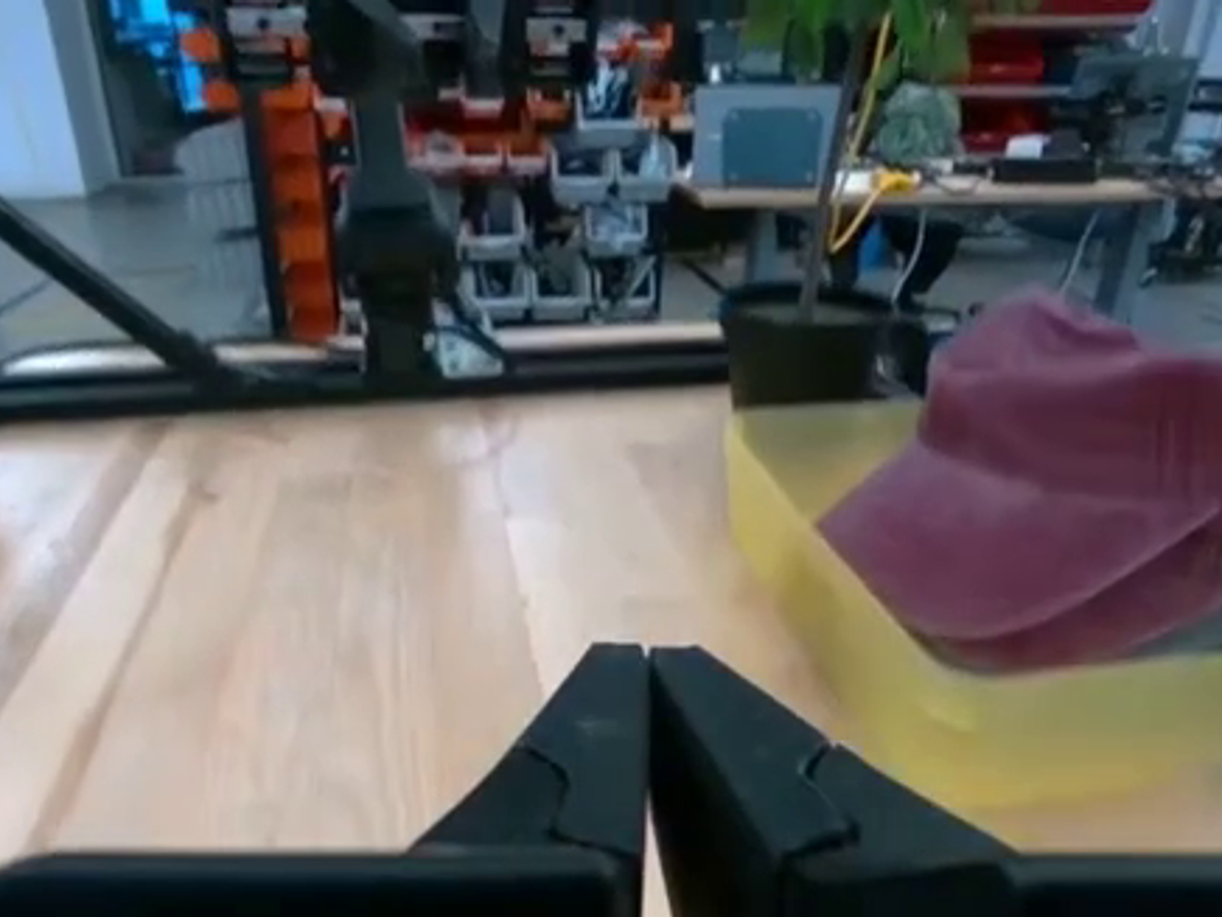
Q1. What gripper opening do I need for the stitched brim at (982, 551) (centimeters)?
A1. 6.2 centimeters or so.

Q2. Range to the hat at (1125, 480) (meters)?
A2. Looks like 0.346 meters.

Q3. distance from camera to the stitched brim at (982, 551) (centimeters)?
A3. The stitched brim at (982, 551) sits about 36.4 centimeters away.

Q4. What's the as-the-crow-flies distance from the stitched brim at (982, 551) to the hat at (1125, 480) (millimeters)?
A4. About 57 millimeters apart.

